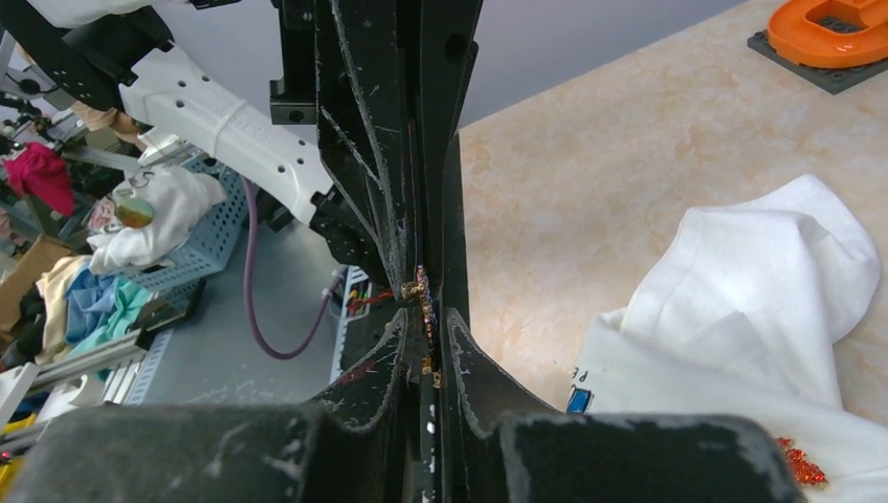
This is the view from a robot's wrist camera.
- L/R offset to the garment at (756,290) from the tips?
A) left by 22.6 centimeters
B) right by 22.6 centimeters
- B
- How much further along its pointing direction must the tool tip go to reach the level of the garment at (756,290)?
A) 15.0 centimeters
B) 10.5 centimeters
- B
